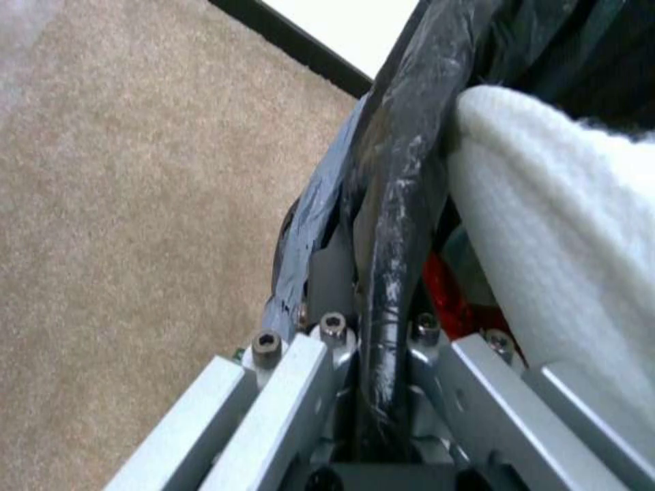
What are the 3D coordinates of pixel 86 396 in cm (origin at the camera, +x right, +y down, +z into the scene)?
(-26.9, 12.8, 36.9)

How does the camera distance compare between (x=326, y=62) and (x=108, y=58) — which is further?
(x=326, y=62)

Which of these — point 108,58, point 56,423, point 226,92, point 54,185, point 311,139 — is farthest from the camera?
point 311,139

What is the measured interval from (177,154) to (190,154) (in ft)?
0.066

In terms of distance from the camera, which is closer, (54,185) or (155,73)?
(54,185)

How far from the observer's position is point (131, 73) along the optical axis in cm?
50.6

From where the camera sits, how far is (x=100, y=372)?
38.2 cm

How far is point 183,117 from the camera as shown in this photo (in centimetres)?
52.9

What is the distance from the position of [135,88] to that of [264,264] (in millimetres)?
279

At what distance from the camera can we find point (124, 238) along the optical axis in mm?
435

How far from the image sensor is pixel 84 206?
1.382 feet

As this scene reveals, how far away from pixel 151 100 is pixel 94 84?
0.073m

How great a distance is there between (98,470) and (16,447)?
2.99 inches

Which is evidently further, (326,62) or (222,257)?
(326,62)

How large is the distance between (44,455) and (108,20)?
46.1 cm

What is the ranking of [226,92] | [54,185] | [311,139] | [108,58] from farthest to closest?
1. [311,139]
2. [226,92]
3. [108,58]
4. [54,185]

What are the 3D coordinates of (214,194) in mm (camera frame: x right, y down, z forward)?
(-175, -59, 519)

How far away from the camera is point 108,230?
1.403ft

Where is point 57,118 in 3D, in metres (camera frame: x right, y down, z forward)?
(-0.355, -0.125, 0.436)

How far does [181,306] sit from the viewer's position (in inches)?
17.56

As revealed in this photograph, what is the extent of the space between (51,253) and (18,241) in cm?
3.2

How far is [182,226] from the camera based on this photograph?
47.8 cm

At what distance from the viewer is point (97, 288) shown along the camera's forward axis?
1.323ft
